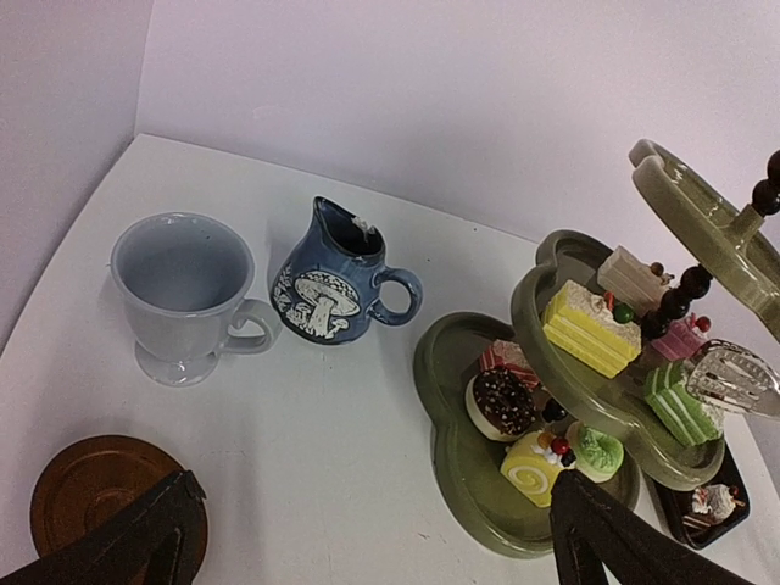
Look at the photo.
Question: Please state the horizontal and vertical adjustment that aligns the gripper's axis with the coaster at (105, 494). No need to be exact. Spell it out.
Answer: Left one hundred sixty millimetres; down one hundred four millimetres

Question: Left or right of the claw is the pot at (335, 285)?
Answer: Left

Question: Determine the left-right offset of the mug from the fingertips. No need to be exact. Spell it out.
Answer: Left one hundred thirty-six millimetres

